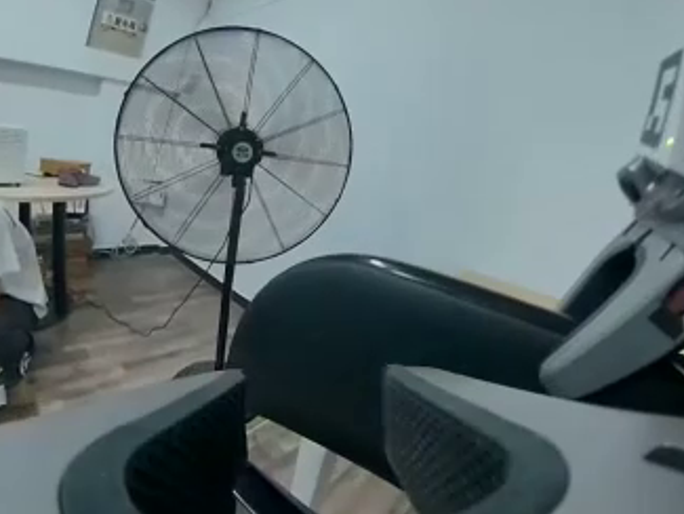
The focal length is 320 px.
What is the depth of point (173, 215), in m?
0.995
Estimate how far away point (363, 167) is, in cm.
157.2
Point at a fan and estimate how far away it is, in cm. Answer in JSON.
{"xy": [232, 135], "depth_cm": 100.3}
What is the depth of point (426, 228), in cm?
137.0
